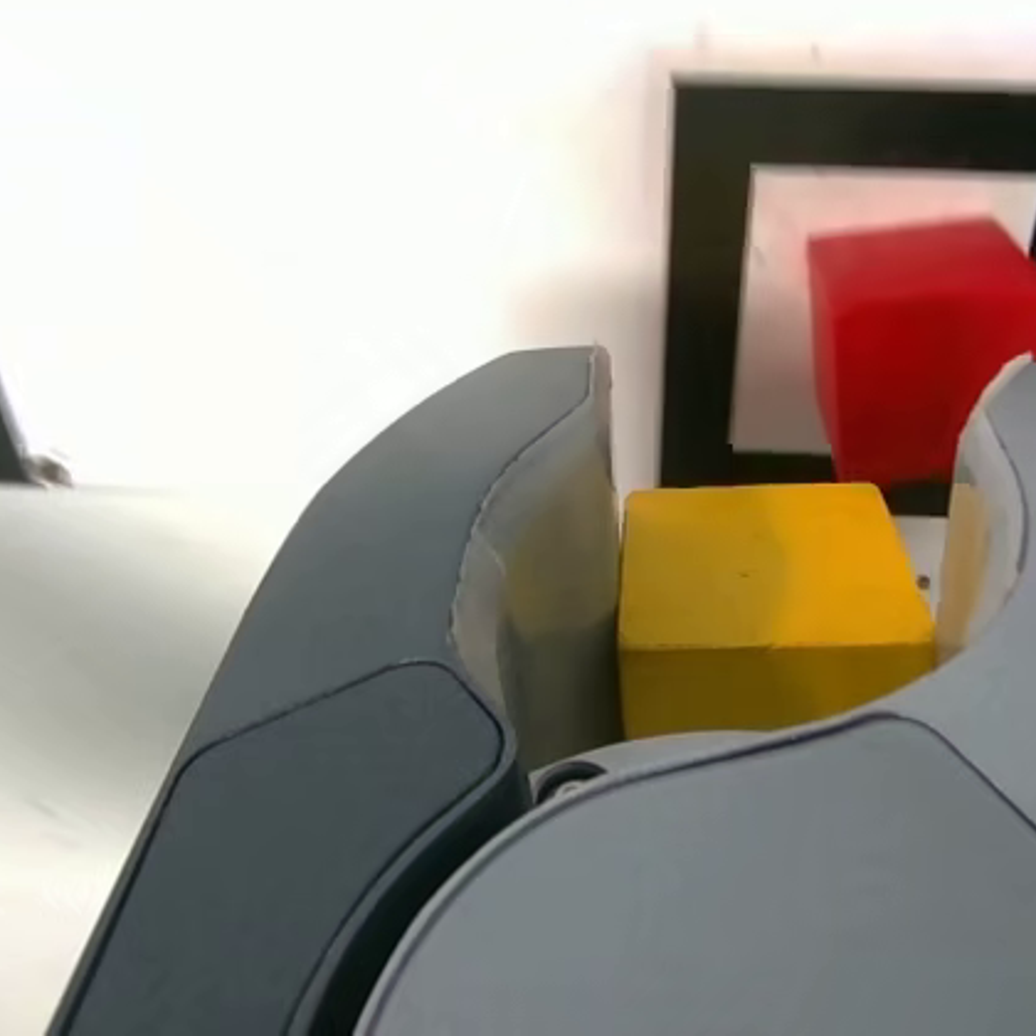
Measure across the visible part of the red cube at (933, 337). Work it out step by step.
Physical size ~ 5.3 cm
Edges: (924, 224), (946, 477)
Size in the image = sqrt((946 - 924)**2 + (477 - 224)**2) = 254 px
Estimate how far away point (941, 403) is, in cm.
18.4
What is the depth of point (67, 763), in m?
0.315
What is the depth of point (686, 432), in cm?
23.7
